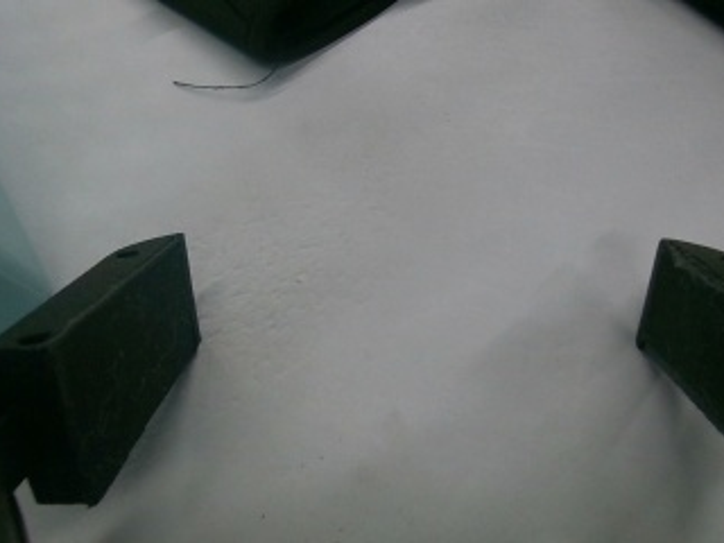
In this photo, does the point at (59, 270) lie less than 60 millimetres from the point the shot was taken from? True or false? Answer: False
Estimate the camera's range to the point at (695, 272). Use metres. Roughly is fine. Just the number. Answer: 0.07
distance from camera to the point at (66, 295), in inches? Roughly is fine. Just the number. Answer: 3
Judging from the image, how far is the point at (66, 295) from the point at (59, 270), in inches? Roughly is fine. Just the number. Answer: 2
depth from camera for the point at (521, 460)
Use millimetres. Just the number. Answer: 89
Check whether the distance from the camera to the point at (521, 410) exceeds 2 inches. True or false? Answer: True
